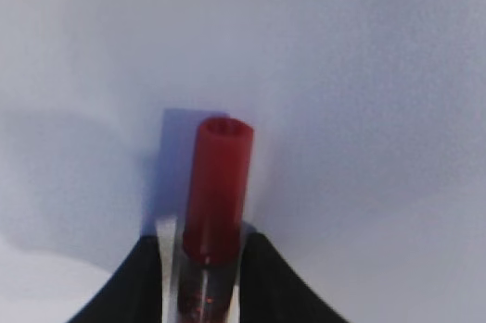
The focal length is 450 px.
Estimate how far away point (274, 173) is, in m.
0.11
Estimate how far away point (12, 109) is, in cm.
9.8
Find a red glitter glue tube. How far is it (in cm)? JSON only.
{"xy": [223, 138], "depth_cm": 9.3}
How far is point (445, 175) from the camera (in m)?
0.11
